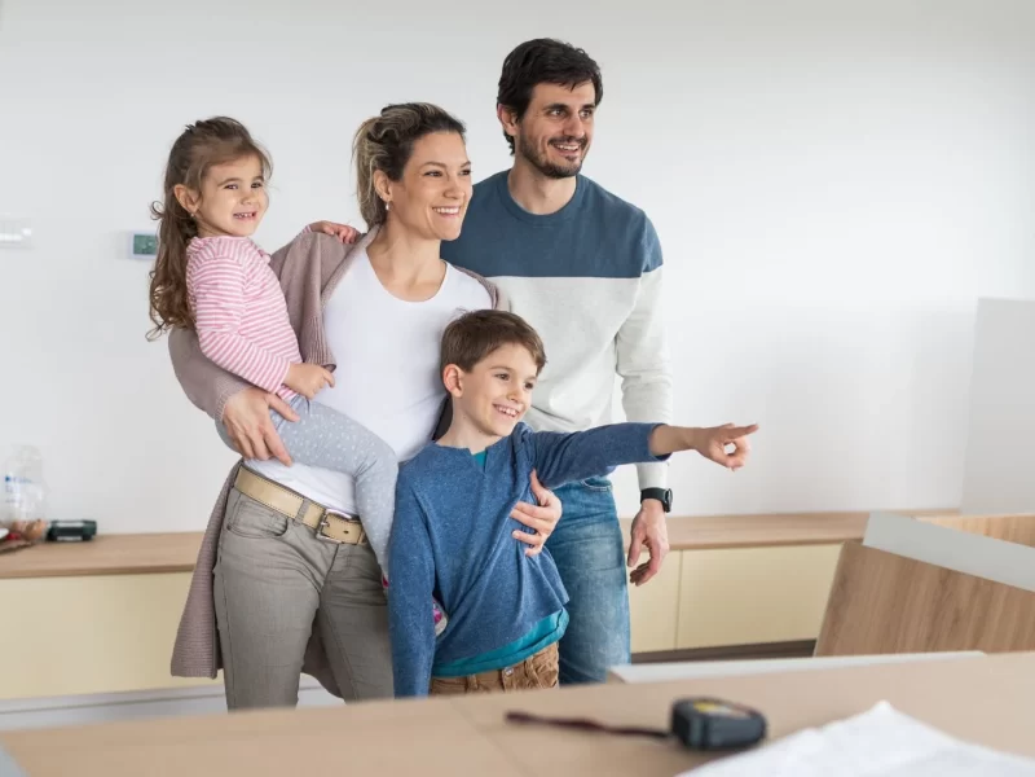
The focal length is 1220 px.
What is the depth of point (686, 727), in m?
1.040
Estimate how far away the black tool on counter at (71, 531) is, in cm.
341.7
